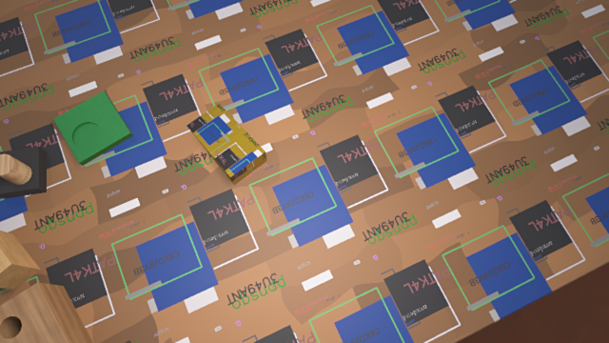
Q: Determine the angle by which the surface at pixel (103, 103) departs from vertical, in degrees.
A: 89°
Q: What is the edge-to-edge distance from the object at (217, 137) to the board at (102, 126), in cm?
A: 8.9 cm
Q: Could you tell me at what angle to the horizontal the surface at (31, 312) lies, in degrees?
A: 0°
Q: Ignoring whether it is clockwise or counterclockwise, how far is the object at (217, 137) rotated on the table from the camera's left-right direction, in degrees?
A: 51°
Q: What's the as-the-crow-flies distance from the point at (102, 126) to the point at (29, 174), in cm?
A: 13.1 cm
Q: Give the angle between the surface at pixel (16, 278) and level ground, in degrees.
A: 90°
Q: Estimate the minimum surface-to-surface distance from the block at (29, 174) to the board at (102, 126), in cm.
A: 3.7 cm
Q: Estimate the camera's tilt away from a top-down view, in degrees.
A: 18°
